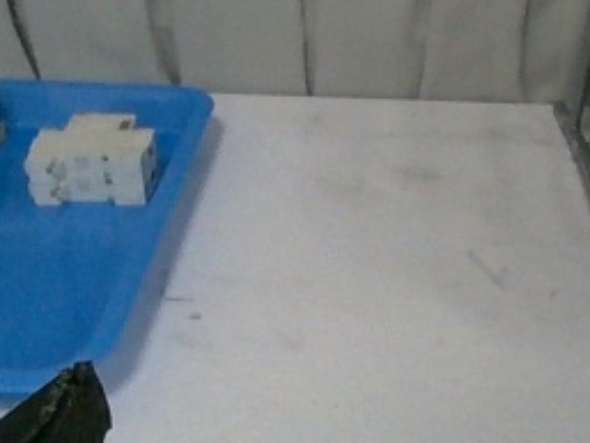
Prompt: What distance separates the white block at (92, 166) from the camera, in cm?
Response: ~61.0 cm.

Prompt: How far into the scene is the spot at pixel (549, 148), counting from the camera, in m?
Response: ~0.684 m.

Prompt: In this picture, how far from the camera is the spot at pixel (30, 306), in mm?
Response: ~537 mm.

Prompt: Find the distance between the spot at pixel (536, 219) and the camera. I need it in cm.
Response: ~60.2 cm.

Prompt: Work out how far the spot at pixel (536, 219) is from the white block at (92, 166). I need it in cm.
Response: ~29.4 cm.

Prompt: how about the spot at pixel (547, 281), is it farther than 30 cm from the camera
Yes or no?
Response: Yes.

